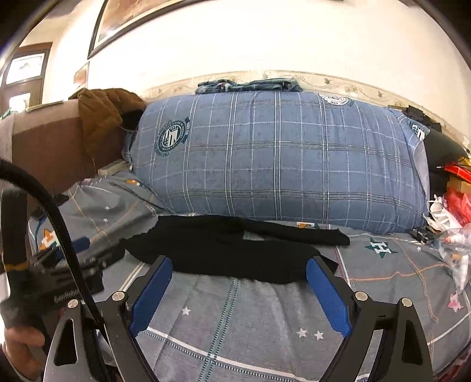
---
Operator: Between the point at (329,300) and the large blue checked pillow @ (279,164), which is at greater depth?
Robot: the large blue checked pillow @ (279,164)
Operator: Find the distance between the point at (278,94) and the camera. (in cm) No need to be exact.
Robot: 54 cm
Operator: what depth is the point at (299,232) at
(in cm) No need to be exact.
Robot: 47 cm
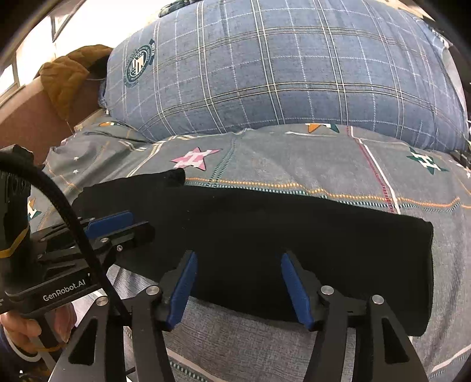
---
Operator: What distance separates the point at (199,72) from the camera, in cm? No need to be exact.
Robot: 35 cm
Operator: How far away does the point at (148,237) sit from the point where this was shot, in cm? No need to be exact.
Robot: 14 cm
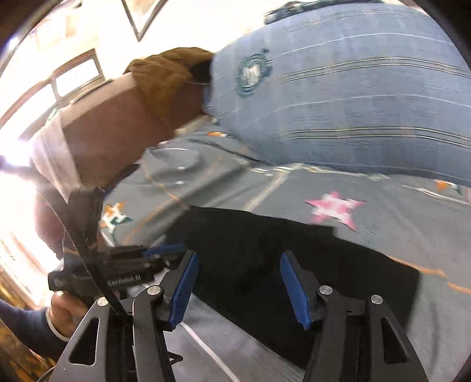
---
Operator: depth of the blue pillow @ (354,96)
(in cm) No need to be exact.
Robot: 27 cm
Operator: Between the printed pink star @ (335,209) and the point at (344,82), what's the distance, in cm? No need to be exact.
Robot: 28 cm
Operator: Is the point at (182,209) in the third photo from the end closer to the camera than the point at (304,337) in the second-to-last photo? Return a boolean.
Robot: false
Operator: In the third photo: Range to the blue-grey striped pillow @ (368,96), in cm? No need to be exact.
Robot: 24 cm
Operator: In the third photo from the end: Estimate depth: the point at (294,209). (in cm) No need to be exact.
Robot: 55 cm
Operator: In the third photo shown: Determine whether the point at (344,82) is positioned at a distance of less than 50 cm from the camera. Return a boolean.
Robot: true
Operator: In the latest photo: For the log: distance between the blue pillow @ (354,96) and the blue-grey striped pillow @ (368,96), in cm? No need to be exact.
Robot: 3 cm
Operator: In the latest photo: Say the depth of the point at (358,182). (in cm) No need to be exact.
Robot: 28 cm
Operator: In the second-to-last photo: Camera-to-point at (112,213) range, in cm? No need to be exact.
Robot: 23 cm
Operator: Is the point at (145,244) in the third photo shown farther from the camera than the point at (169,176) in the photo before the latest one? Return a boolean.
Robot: true
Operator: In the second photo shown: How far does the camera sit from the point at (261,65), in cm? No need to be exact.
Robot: 31 cm
